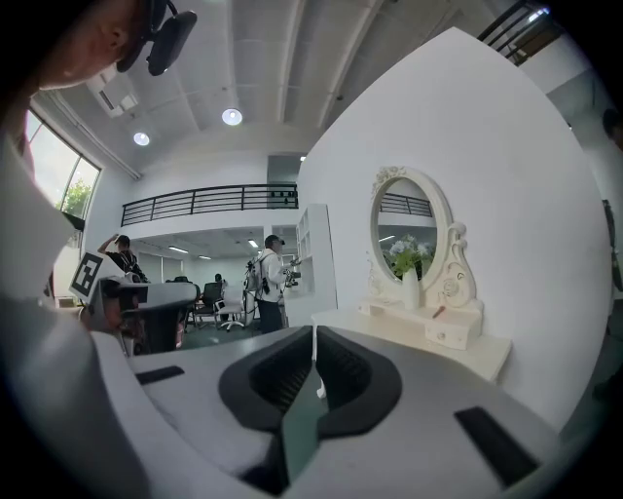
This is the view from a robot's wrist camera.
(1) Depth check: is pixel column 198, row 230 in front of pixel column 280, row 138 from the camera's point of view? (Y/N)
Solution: Y
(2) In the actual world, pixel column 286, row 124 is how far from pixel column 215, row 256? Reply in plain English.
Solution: roughly 5.71 meters
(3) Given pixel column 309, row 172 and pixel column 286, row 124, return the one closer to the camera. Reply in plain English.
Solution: That's pixel column 309, row 172.
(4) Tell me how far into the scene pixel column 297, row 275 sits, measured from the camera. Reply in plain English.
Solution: I'd say 2.98 meters.
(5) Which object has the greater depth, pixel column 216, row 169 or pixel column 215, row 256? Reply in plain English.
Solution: It would be pixel column 215, row 256.
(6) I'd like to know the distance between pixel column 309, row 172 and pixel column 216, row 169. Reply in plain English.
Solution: About 3.45 meters apart.
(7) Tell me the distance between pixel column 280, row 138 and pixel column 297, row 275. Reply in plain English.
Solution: Somewhere around 4.79 meters.
